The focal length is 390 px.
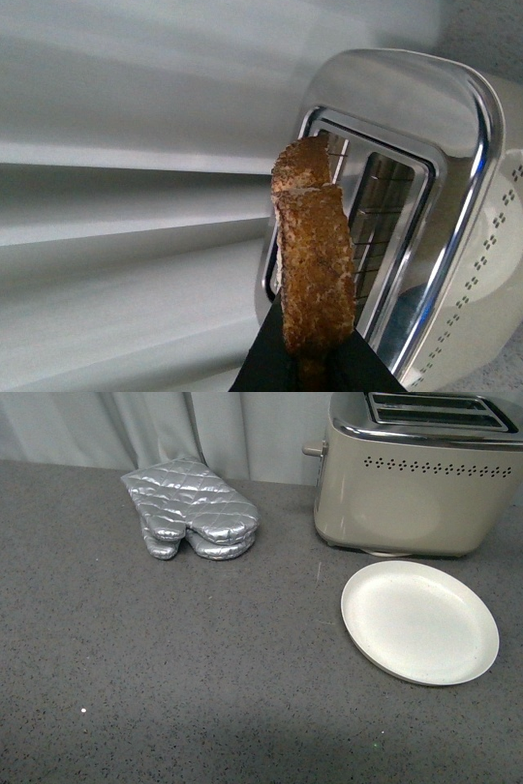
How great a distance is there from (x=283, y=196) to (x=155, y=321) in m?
0.319

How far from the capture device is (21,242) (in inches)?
11.53

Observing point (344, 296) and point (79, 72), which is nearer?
point (344, 296)

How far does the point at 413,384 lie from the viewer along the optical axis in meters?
0.239

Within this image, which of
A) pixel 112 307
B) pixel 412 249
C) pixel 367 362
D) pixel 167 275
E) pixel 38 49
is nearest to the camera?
pixel 367 362

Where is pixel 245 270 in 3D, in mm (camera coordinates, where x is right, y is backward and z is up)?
(-17, -401, -78)

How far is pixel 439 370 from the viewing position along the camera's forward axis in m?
0.255

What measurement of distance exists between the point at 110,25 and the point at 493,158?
27.0cm

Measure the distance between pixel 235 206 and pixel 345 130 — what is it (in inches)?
6.29

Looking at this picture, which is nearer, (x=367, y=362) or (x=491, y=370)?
(x=367, y=362)

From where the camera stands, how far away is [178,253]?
375 millimetres

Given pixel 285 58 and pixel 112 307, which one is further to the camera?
pixel 285 58

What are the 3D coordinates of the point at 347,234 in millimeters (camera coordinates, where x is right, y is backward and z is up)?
(17, -78, -8)

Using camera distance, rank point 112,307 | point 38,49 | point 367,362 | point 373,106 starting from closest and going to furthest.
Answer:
point 367,362 → point 373,106 → point 38,49 → point 112,307

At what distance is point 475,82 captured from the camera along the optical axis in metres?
0.183

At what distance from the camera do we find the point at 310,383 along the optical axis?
7.3 centimetres

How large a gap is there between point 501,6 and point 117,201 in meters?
0.375

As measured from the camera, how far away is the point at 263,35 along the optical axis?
34.1cm

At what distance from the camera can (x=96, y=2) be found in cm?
27.4

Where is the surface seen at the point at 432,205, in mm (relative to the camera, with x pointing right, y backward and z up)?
(88, -197, -5)

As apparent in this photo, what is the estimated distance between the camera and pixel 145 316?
35.0 centimetres

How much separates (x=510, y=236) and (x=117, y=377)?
402 millimetres

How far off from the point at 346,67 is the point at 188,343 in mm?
356
